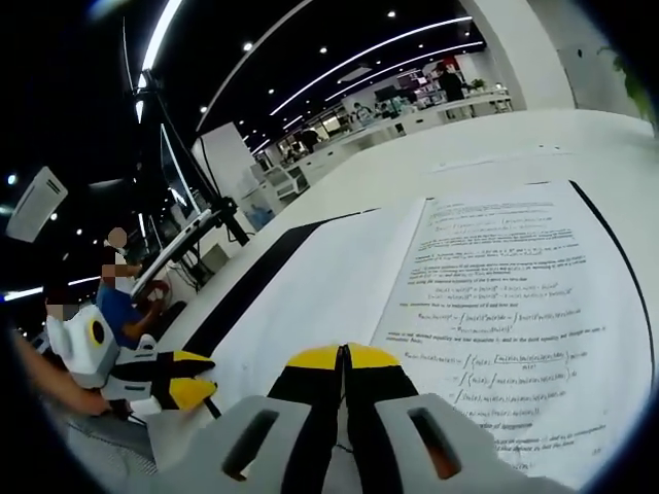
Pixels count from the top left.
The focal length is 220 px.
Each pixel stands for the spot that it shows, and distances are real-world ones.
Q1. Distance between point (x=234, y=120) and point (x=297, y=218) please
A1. 520.2 centimeters

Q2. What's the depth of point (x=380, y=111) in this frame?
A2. 479.9 centimeters

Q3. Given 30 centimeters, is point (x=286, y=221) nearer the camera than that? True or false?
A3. false

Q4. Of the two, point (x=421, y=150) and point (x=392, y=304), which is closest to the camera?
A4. point (x=392, y=304)

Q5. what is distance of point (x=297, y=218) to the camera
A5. 48.8 centimeters

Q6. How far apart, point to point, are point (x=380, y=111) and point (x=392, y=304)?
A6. 607.8 centimeters

